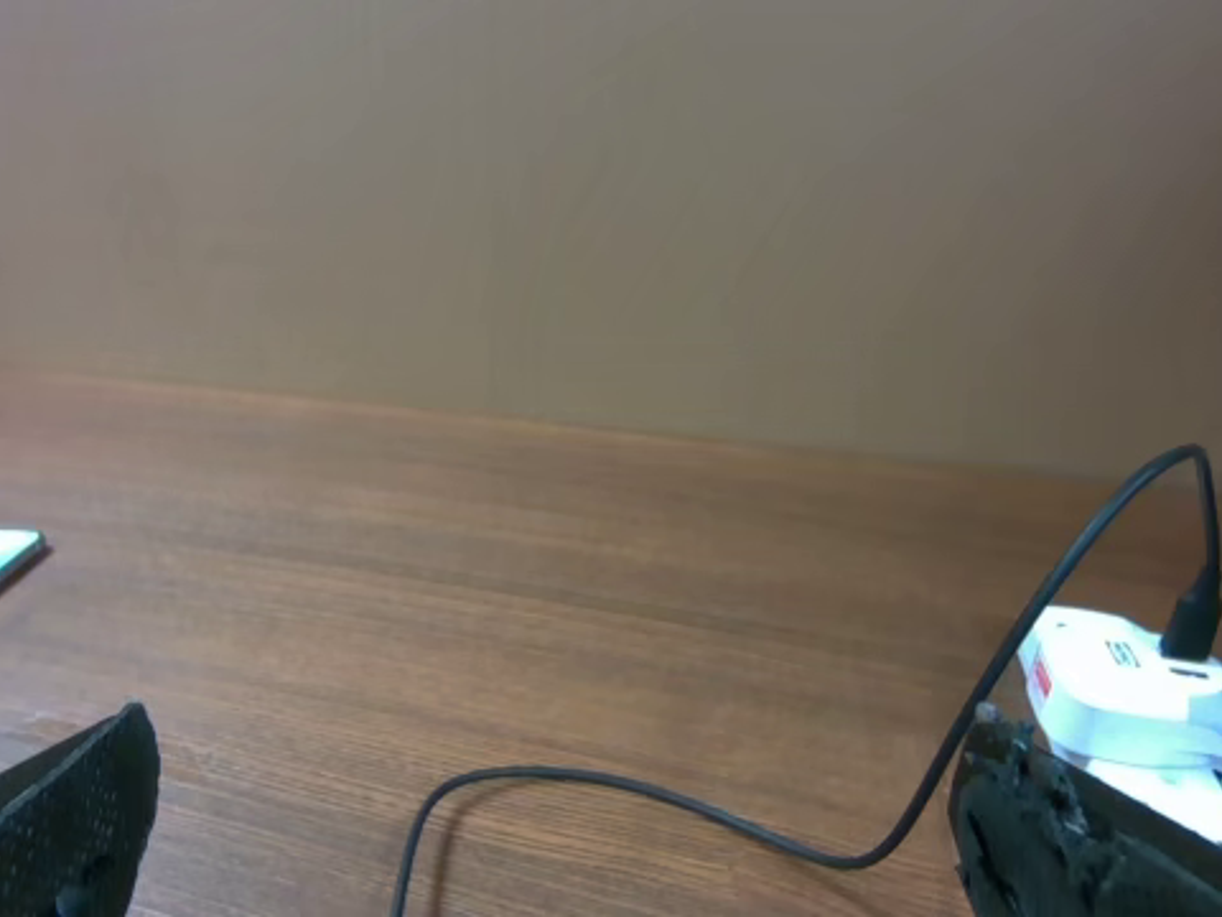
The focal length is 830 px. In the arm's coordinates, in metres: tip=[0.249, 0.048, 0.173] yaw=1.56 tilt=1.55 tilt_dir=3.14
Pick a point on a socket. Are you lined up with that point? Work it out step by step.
Socket: at (1139, 701)
Where the gripper would land if lowered straight down: below the picture
Gap right in the picture ≈ 0.208 m
Gap up in the picture ≈ 0.159 m
Picture right, in the arm's axes = (cos(yaw), sin(yaw)) = (cos(1.56), sin(1.56)) = (0.011, 1.000)
Picture up, in the arm's axes = (-sin(yaw), cos(yaw)) = (-1.000, 0.011)
Move = gap right × picture right + gap up × picture up = 0.208 × (0.011, 1.000) + 0.159 × (-1.000, 0.011) = (-0.157, 0.210) m
Target = tip + move = (0.249, 0.048) + (-0.157, 0.210) = (0.092, 0.258) m
Distance to move = √((-0.157)² + 0.210²) = 0.262 m
Lined up (within 0.02 m)? 0.262 ≥ 0.02, so no
